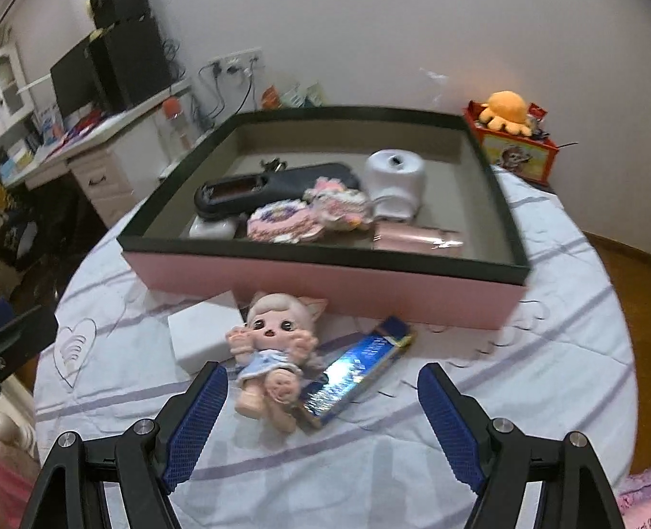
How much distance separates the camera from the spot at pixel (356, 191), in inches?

Roughly 9.1 in from the viewpoint.

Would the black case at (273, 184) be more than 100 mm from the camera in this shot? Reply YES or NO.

YES

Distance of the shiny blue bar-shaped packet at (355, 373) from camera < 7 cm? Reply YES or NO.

NO

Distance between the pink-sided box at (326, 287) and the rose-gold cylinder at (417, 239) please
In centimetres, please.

They're about 6.0 cm apart.

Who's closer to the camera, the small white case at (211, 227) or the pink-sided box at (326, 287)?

The pink-sided box is closest.

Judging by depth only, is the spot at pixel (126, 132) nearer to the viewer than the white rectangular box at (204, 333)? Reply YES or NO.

NO

